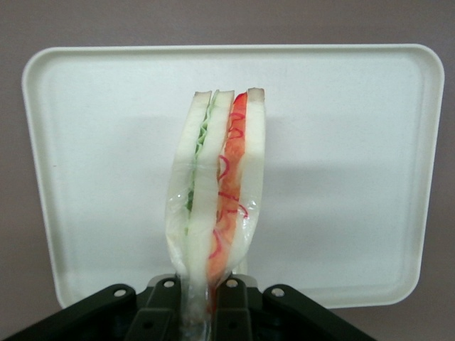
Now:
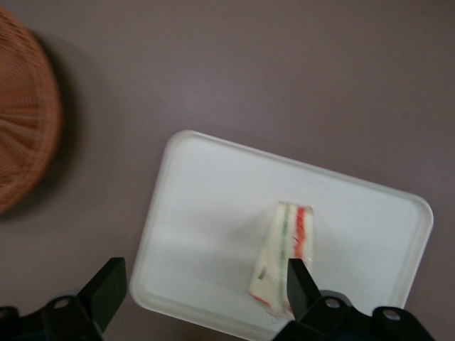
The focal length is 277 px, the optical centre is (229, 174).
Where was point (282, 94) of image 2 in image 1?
out of view
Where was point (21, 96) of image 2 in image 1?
out of view
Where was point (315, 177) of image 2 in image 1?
[260, 62]
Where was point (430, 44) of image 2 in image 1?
out of view
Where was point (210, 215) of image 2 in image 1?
[129, 169]
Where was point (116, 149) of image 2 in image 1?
out of view
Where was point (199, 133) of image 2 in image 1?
[62, 49]
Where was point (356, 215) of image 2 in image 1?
[335, 100]
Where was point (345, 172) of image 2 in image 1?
[302, 42]
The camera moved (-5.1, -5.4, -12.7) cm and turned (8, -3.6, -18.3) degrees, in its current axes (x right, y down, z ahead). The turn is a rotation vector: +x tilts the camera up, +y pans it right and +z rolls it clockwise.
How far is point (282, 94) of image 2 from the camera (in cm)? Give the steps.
In image 1: out of view, so can't triangulate
Depth by eye ≈ 38.1 cm
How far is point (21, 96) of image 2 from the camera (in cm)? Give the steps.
In image 1: out of view, so can't triangulate
Depth by eye ≈ 38.2 cm
